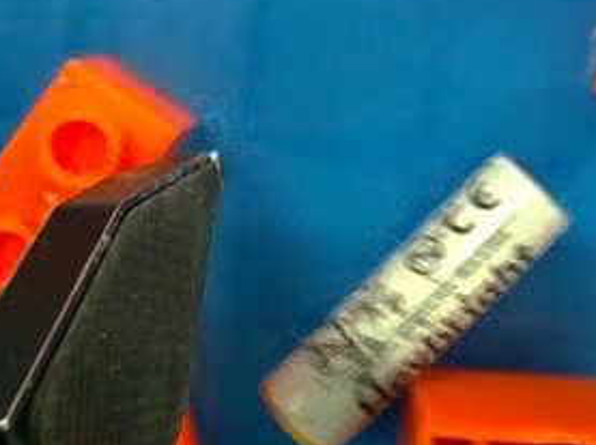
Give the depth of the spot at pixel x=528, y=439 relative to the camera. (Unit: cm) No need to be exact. 11
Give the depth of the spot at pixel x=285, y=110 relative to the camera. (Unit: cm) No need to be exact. 13
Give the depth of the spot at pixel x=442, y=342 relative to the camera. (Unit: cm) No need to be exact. 12
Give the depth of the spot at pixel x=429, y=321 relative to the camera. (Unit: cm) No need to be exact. 12
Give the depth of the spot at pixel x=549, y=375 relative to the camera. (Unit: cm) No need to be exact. 13
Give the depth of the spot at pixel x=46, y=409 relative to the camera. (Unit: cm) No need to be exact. 6
